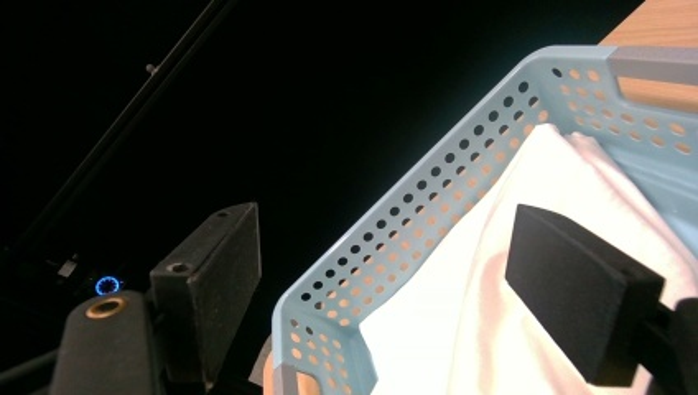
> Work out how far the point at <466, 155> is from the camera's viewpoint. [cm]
The depth is 28.5 cm.
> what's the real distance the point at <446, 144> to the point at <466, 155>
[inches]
approx 0.8 in
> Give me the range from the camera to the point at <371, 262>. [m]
Maybe 0.306 m.
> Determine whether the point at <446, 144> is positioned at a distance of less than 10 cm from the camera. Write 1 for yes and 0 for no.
0
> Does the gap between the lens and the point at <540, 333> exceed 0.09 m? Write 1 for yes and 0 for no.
1
